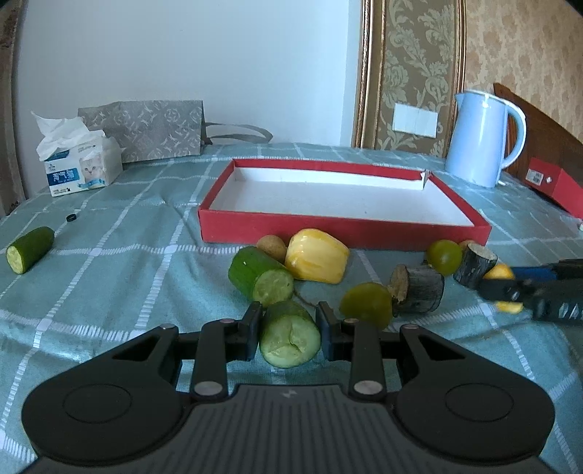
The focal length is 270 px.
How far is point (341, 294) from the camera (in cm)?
20.5
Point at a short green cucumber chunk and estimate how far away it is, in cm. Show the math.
Position in the image: (274, 287)
Opposite edges: (252, 293), (293, 279)
Apparent span = sqrt((293 - 252)^2 + (293 - 279)^2) = 43 px
Actual span: about 2.9 cm
Distance = focal length * actual span / apparent span = 270 * 2.9 / 43 = 18.2 cm
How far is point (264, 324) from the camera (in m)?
0.131
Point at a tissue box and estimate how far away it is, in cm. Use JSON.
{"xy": [92, 165], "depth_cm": 35.5}
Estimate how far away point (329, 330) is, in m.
0.108
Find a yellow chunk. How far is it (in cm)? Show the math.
Position in the image: (314, 257)
Opposite edges: (287, 249), (347, 263)
Apparent span = sqrt((347 - 287)^2 + (263 - 249)^2) = 62 px
Actual span: about 4.8 cm
Distance = focal length * actual span / apparent span = 270 * 4.8 / 62 = 20.9 cm
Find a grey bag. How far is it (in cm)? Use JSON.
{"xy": [148, 129], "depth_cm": 47.1}
